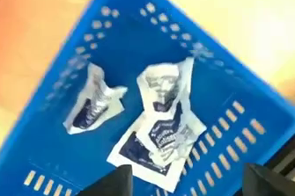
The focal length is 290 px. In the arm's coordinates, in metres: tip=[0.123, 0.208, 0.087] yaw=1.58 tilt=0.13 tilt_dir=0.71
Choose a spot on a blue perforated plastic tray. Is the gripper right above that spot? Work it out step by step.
Blue perforated plastic tray: at (229, 98)
Going straight down, the gripper lands at: (165, 100)
Gap right in the picture ~ 0.044 m
Gap up in the picture ~ -0.003 m
Picture right, in the arm's axes = (cos(yaw), sin(yaw)) = (cos(1.58), sin(1.58)) = (-0.009, 1.000)
Picture up, in the arm's axes = (-sin(yaw), cos(yaw)) = (-1.000, -0.009)
Move = gap right * picture right + gap up * picture up = 0.044 * (-0.009, 1.000) + (-0.003) * (-1.000, -0.009) = (0.003, 0.044) m
Target = tip + move = (0.123, 0.208) + (0.003, 0.044) = (0.126, 0.252) m
Length of the move = sqrt(0.003**2 + 0.044**2) = 0.044 m
Lined up (within 0.02 m)? 0.044 >= 0.02, so no
